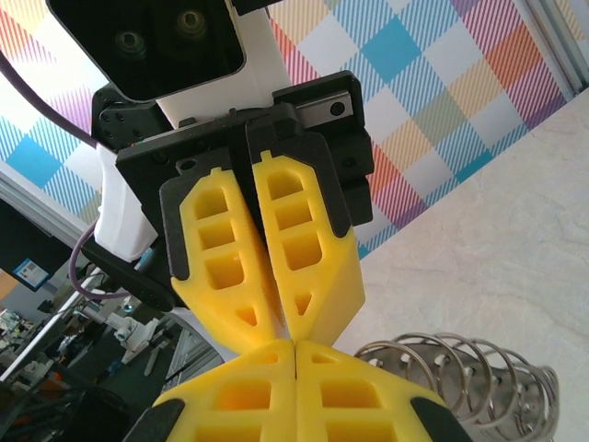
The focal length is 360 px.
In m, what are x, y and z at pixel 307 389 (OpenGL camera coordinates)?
(0.003, -0.031, -0.066)

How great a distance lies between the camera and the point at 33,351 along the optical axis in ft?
3.146

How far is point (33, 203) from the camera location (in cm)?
79.9

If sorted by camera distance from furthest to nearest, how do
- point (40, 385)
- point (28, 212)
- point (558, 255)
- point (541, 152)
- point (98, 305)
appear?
point (40, 385)
point (98, 305)
point (28, 212)
point (541, 152)
point (558, 255)

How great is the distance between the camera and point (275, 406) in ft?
0.201

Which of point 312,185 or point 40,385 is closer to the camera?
point 312,185

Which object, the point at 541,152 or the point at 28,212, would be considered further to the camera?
the point at 28,212

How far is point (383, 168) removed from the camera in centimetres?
80.0

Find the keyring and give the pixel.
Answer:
[460, 368]

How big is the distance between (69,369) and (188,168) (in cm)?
412.1

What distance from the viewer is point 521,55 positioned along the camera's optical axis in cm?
70.9

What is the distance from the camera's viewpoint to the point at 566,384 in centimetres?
38.7

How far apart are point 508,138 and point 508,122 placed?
0.115ft

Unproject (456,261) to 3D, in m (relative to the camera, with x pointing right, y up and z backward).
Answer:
(0.285, -0.068, -0.615)

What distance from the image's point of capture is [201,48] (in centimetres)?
11.1

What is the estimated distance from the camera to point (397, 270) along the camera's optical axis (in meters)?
0.713

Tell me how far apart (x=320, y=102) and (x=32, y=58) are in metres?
0.784

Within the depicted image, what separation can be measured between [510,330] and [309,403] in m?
0.509
